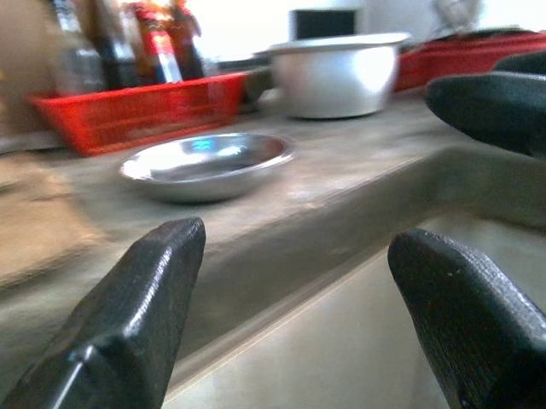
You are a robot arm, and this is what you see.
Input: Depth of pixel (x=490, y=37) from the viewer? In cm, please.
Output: Depth: 61.4 centimetres.
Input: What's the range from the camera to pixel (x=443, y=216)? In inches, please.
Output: Somewhere near 17.5 inches.
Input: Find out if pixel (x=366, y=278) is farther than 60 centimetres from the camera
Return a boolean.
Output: False
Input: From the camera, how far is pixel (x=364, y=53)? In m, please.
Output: It's 0.536 metres away.
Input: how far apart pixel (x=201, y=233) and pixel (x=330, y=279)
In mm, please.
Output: Estimated: 241 millimetres.
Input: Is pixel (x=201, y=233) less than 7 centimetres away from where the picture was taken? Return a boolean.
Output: False
